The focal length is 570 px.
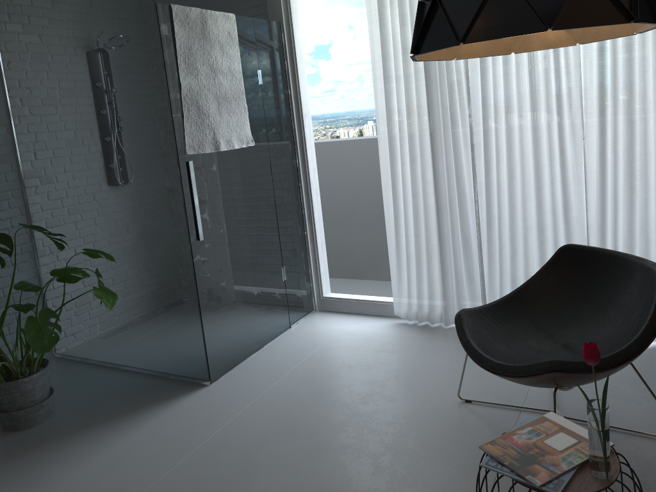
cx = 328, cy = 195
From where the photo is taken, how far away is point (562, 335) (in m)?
2.61

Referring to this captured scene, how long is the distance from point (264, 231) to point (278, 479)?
1675 mm

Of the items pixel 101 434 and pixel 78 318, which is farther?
pixel 78 318

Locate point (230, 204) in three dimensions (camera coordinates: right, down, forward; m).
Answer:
(-0.58, 0.05, 3.40)

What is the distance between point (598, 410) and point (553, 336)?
4.05 feet

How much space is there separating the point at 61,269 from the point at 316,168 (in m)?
1.78

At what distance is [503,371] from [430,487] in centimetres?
52

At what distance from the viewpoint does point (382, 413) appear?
8.93 ft

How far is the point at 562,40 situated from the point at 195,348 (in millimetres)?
2508

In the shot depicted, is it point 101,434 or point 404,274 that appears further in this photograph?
point 404,274

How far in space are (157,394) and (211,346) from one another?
1.27 ft

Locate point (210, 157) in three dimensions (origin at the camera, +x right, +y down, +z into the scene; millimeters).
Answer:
(-674, -215, 3244)

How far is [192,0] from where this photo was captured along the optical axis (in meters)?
4.35

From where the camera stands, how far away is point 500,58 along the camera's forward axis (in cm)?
326

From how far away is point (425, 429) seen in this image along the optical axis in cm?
255

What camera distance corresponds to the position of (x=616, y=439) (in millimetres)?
2335

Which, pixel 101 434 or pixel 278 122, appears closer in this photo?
pixel 101 434

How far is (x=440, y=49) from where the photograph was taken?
128cm

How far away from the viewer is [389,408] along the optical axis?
2759mm

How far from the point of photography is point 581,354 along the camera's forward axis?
2.45 meters

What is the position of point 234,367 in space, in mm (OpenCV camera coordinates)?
(-563, 1031, 3393)

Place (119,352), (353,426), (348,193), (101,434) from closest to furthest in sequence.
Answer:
(353,426)
(101,434)
(119,352)
(348,193)

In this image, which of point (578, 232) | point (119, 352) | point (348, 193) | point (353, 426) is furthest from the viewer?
point (348, 193)
